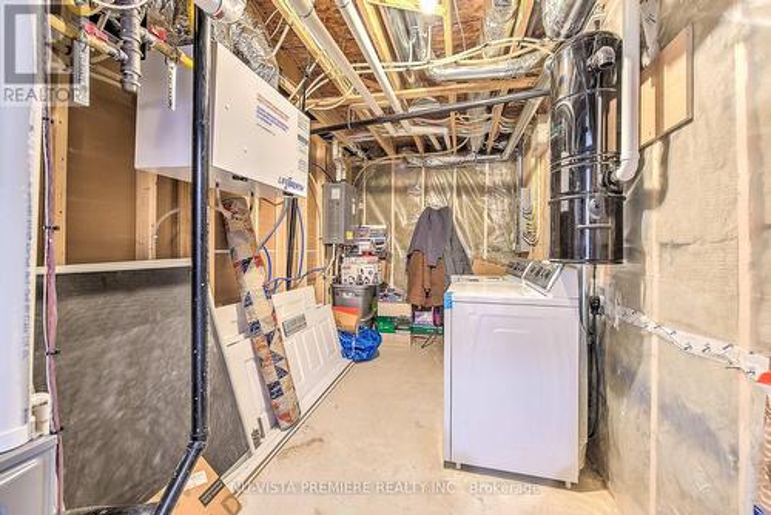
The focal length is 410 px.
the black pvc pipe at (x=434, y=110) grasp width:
0.05 m
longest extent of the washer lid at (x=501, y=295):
0.68 m
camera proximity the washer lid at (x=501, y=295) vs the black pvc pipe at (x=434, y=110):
The washer lid
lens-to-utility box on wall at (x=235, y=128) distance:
1.63 m
